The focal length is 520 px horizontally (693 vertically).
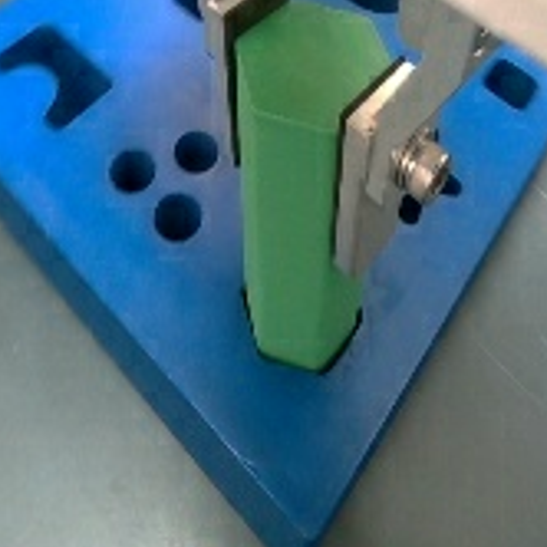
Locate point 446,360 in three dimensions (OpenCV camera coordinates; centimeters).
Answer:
(7.9, 3.0, 23.4)

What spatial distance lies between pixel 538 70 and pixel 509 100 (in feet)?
0.058

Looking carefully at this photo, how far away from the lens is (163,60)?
0.237 meters

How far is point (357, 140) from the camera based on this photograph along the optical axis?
114mm

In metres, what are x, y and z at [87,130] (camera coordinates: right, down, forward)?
(-0.078, -0.045, 0.216)

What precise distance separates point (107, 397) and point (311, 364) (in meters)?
0.100

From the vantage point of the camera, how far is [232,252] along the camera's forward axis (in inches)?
7.58

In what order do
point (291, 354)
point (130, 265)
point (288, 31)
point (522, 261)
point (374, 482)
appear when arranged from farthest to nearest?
point (522, 261) > point (374, 482) > point (130, 265) > point (291, 354) > point (288, 31)

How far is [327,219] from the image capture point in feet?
0.434

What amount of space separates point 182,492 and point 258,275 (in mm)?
88

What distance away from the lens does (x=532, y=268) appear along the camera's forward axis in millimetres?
258

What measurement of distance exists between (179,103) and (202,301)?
77 millimetres

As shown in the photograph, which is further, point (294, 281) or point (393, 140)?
point (294, 281)

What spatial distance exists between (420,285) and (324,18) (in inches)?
3.31

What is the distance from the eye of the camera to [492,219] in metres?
0.205

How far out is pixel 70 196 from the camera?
201 millimetres

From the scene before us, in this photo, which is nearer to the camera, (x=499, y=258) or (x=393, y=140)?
(x=393, y=140)

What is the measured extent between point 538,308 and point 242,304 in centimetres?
15.5

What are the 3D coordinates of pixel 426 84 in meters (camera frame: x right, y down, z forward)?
(0.031, -0.029, 0.103)

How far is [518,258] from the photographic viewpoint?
0.261 metres

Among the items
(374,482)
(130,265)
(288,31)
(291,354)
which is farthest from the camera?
(374,482)

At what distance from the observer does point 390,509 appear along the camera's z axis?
20.4 cm

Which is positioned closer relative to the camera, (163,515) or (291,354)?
(291,354)
